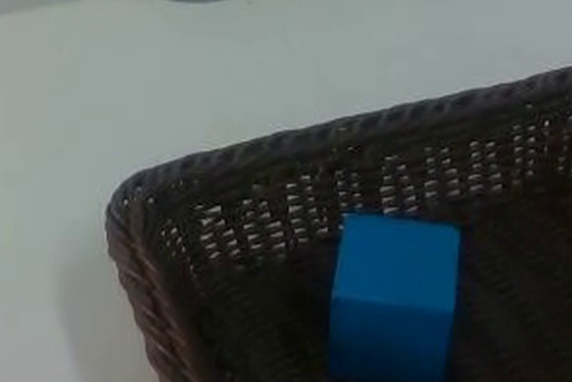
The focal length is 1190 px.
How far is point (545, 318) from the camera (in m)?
0.534
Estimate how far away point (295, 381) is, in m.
0.511
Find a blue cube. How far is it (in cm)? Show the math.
Position in the image: (394, 299)
Opposite edges: (329, 293), (454, 310)
Span in the image = √((454 - 329)² + (310 - 293)²) = 126 px
Physical span ≈ 4.9 cm
Depth = focal length × physical span / span in the image = 1190 × 4.9 / 126 = 46.3 cm
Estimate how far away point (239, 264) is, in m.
0.553
